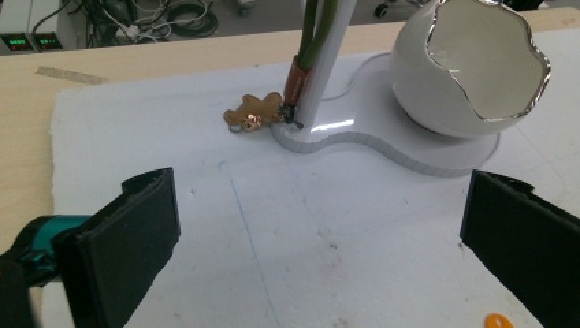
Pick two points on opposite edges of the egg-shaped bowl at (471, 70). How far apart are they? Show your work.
Physical size ≈ 13.9 cm
Edge pixels: (391, 69), (550, 69)
Size in the image = 550 - 391 = 159 px
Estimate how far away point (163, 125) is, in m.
0.27
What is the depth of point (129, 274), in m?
0.07
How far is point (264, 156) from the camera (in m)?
0.27
